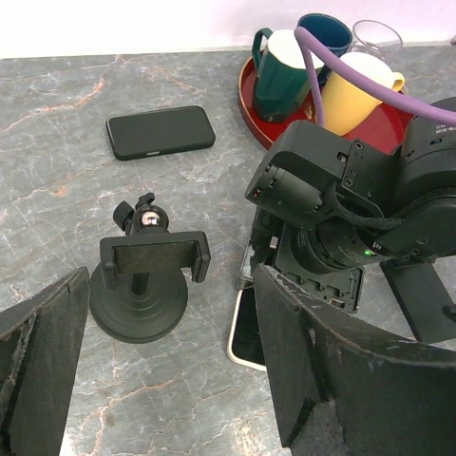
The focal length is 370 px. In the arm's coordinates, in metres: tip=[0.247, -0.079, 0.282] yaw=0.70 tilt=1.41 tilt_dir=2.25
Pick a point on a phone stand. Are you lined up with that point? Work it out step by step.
Phone stand: at (138, 304)
Going straight down, the gripper lands at: (144, 381)
Offset right in the picture ≈ -0.011 m
Offset up in the picture ≈ 0.076 m
Picture right, in the arm's axes = (cos(yaw), sin(yaw)) = (cos(0.70), sin(0.70)) = (0.765, 0.644)
Picture up, in the arm's axes = (-sin(yaw), cos(yaw)) = (-0.644, 0.765)
Move = offset right × picture right + offset up × picture up = -0.011 × (0.765, 0.644) + 0.076 × (-0.644, 0.765) = (-0.057, 0.051) m
Target = tip + move = (0.247, -0.079) + (-0.057, 0.051) = (0.190, -0.028) m
Length of the move = √((-0.057)² + 0.051²) = 0.076 m
Lined up (within 0.02 m)? 0.076 ≥ 0.02, so no
